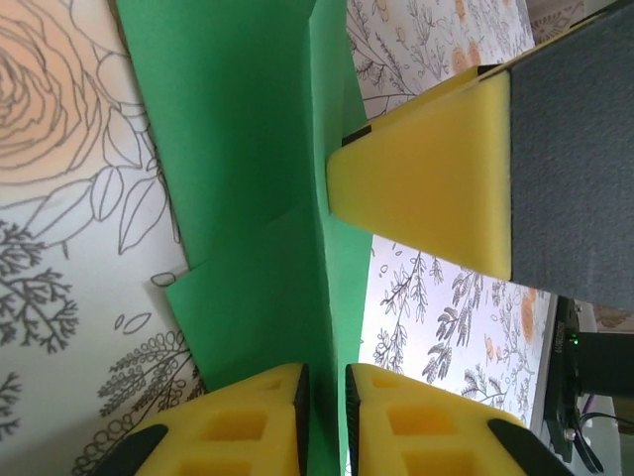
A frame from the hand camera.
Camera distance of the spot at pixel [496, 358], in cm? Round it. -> 25 cm
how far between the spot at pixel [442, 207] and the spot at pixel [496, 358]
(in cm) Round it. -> 22 cm
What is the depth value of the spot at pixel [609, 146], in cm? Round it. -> 6 cm
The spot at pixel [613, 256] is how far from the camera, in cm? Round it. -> 7 cm
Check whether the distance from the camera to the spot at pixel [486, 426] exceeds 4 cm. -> yes
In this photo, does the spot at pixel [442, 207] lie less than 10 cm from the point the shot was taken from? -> yes
